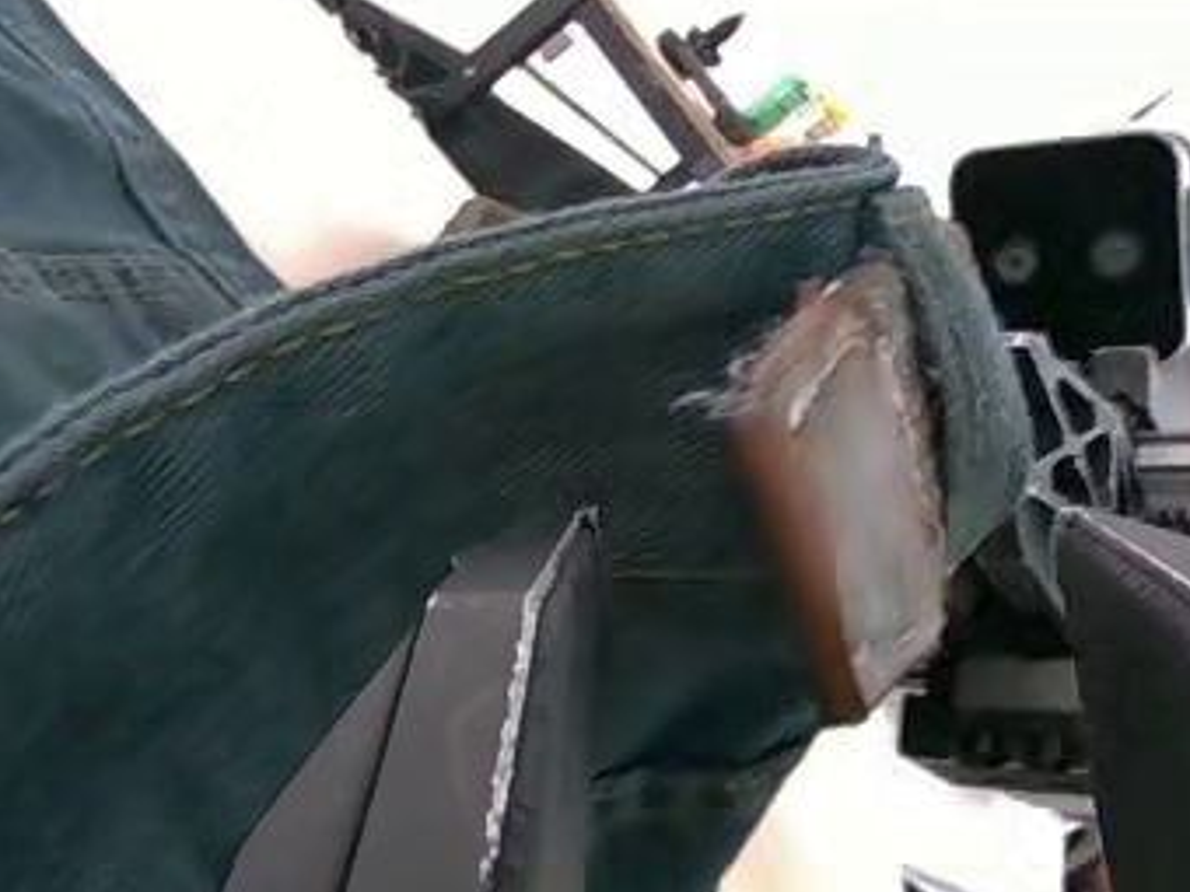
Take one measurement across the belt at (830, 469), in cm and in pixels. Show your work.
Real size ≈ 3.2 cm
Edge pixels: (801, 303), (873, 709)
Size in the image = √((873 − 801)² + (709 − 303)²) = 412 px
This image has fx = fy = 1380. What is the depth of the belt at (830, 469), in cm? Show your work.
Depth = focal length × real size / size in the image = 1380 × 3.2 / 412 = 10.7 cm
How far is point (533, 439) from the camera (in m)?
0.113
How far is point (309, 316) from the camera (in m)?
0.096
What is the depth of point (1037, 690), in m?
0.194
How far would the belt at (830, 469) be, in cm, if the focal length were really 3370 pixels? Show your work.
Depth = focal length × real size / size in the image = 3370 × 3.2 / 412 = 26.2 cm
